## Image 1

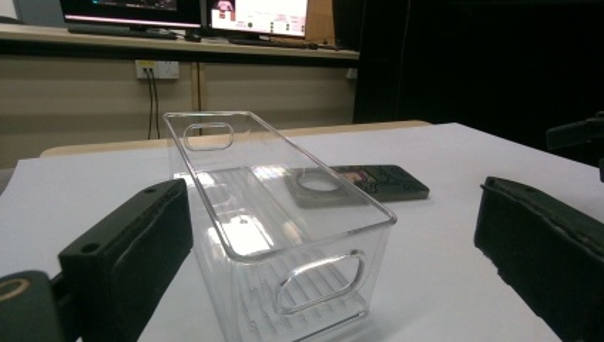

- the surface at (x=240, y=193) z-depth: 334 millimetres.
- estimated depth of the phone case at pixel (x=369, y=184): 365 millimetres.
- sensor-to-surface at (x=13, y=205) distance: 286 millimetres.
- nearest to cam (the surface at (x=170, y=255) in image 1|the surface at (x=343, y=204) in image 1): The surface at (x=170, y=255) in image 1.
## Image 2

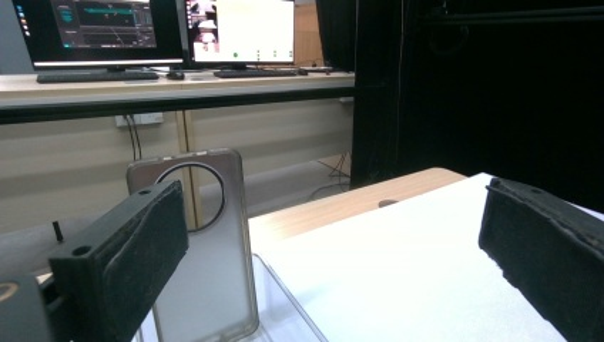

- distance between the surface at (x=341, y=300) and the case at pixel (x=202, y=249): 156 millimetres.
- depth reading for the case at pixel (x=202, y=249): 234 millimetres.
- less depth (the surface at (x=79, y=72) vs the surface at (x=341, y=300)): The surface at (x=341, y=300).
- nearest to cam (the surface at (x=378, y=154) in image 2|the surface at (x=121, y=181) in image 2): The surface at (x=121, y=181) in image 2.
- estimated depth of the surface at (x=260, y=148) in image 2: 1683 millimetres.
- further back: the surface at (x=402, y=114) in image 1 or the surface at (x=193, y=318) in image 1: The surface at (x=402, y=114) in image 1.
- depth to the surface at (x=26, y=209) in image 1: 283 millimetres.
